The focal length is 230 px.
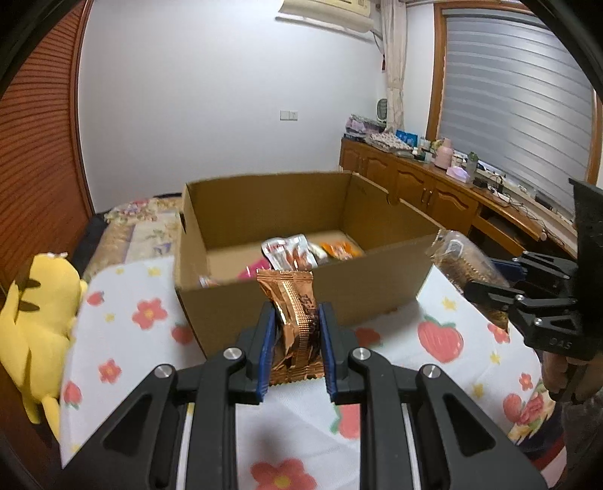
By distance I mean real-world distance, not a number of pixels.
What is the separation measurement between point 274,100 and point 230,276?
194.3 centimetres

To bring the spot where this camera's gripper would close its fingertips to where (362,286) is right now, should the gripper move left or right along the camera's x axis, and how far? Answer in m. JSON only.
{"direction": "right", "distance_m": 0.064}

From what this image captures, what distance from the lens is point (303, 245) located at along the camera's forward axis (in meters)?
0.38

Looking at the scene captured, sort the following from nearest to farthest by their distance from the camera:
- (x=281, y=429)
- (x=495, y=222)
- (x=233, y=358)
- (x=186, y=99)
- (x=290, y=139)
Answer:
1. (x=233, y=358)
2. (x=281, y=429)
3. (x=495, y=222)
4. (x=186, y=99)
5. (x=290, y=139)

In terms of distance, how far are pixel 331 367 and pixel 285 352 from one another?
3.7 cm

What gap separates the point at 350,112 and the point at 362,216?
2149mm

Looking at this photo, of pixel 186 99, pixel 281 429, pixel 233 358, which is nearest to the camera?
pixel 233 358

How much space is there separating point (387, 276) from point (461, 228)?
1.31 metres

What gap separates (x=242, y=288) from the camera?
0.532 ft

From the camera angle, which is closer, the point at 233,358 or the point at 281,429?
the point at 233,358

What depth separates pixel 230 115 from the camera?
1663mm

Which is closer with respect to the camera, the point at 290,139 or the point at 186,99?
the point at 186,99

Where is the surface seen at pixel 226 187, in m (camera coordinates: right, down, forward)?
(-0.116, -0.100, 0.344)

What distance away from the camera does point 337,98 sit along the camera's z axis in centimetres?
190.1

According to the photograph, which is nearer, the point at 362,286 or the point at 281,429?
the point at 281,429

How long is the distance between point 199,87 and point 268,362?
6.773ft

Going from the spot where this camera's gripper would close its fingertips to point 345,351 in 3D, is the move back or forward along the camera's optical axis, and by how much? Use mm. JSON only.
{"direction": "back", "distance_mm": 48}

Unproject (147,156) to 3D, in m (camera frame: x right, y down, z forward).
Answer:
(-1.305, -0.797, 1.546)

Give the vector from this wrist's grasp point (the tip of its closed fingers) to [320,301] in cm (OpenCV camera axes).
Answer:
(2.0, 1.3, 8.1)

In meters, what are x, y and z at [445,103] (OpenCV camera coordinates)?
(1.242, -1.247, 1.382)

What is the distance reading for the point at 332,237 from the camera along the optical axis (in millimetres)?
454

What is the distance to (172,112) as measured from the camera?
1.44 m

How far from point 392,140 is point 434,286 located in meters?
1.84

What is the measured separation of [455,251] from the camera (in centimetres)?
15.9

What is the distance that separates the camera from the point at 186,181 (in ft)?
6.03

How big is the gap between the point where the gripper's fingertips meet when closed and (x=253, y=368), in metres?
0.06

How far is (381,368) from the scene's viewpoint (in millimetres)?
69
